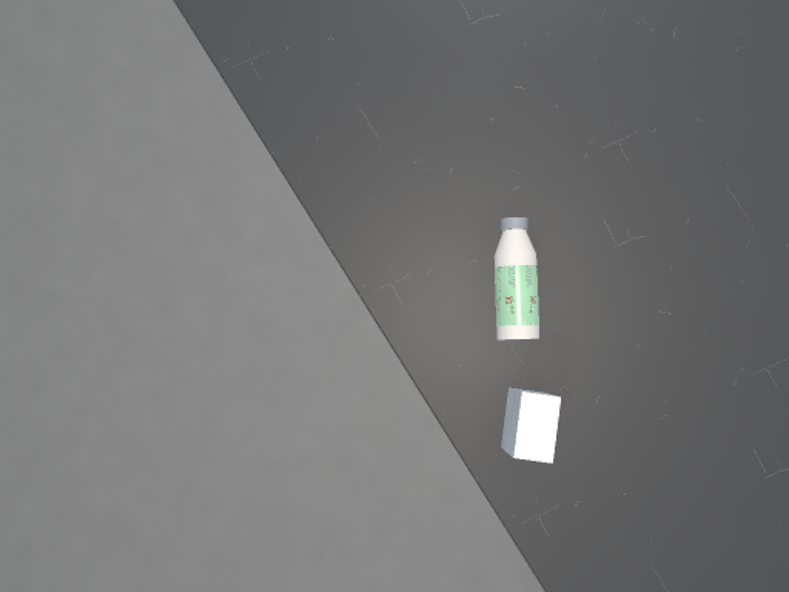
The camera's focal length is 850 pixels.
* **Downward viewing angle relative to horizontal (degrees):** 86
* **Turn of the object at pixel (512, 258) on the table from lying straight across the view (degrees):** 88
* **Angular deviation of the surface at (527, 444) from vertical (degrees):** 90
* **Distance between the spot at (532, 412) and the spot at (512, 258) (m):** 0.172
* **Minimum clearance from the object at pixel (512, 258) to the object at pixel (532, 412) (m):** 0.054
